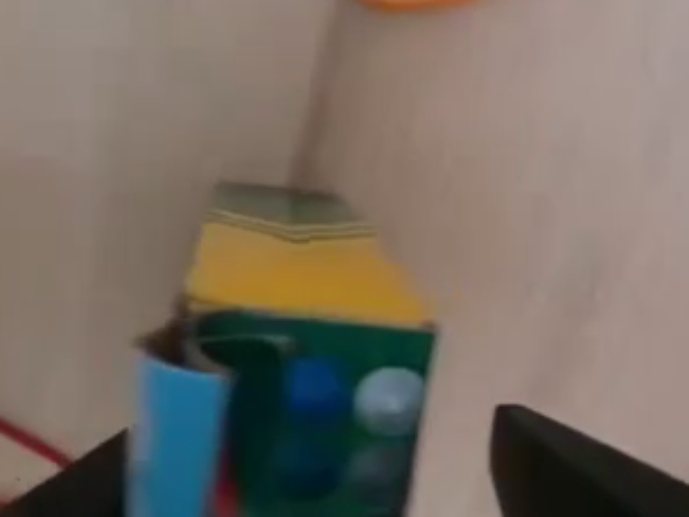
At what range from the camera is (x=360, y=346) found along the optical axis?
0.069 m

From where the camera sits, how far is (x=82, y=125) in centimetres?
15.8

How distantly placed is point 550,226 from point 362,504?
0.113 meters

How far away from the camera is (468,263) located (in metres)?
0.170

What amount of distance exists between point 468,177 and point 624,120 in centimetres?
3.5

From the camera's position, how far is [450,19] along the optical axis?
159 millimetres

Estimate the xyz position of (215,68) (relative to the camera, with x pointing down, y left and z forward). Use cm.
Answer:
(-4.0, 2.8, 15.8)

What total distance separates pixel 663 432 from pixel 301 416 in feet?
0.472

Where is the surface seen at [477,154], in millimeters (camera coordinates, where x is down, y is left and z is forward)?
(-22, -29, 165)

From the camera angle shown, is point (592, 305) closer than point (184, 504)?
No

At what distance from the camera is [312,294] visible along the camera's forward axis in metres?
0.075

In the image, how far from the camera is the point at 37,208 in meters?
0.161

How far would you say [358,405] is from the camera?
69mm

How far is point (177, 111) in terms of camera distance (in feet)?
0.521

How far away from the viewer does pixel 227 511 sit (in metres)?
0.068

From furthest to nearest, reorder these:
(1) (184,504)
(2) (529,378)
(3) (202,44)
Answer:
(2) (529,378), (3) (202,44), (1) (184,504)

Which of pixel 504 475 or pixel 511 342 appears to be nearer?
pixel 504 475

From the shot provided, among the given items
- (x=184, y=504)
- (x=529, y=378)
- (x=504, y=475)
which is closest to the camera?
(x=184, y=504)

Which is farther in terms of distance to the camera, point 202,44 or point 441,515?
point 441,515

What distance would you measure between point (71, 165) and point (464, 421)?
110 mm

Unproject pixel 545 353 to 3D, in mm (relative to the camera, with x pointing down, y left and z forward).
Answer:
(23, -47, 177)

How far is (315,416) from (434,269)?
0.105 meters
